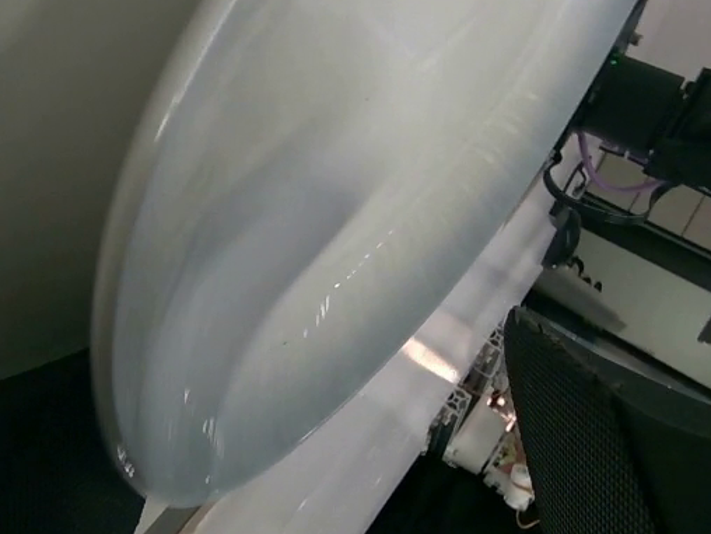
Query: Depth ordering question: the platter at pixel [338, 191] in front of pixel [616, 101] relative to the camera?
Result: Yes.
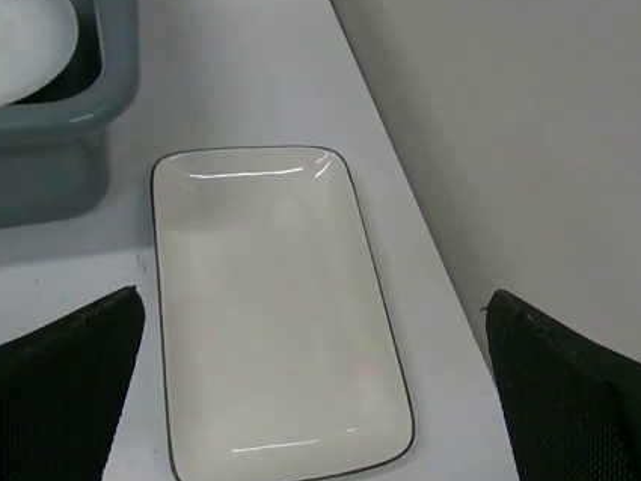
Query: Depth ordering question: pixel [391, 454] in front of pixel [403, 211] relative to the camera?
Result: Yes.
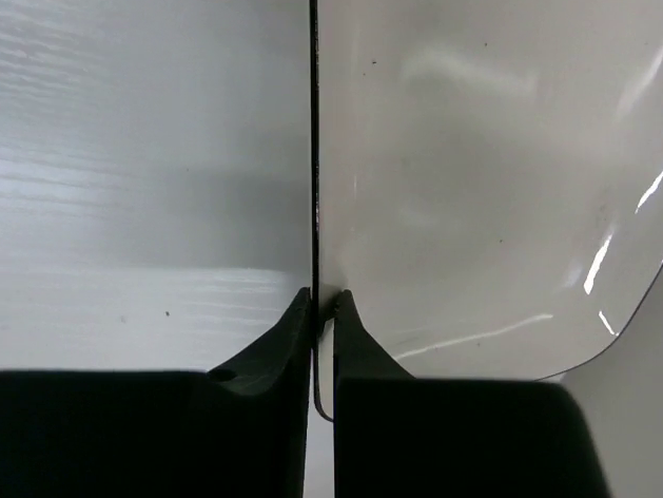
Query: Depth ordering question: the white rounded-rectangle plate at pixel [470, 206] in front of pixel [265, 53] relative to the camera?
Result: No.
